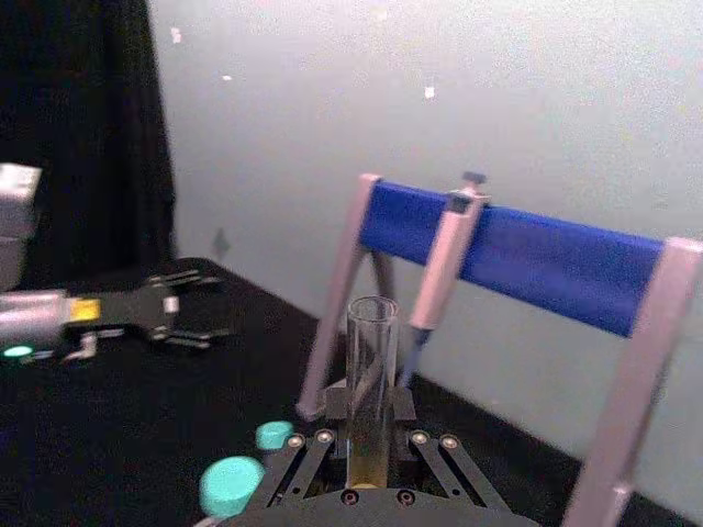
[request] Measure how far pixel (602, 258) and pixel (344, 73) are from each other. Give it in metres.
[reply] 0.424
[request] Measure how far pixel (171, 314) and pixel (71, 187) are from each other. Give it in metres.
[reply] 0.656
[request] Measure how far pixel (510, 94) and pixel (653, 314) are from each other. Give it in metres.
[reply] 0.264
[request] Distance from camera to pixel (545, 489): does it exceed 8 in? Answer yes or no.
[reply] Yes.
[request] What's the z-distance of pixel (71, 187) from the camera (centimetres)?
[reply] 90.3
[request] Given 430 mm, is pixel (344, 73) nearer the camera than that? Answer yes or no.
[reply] No.
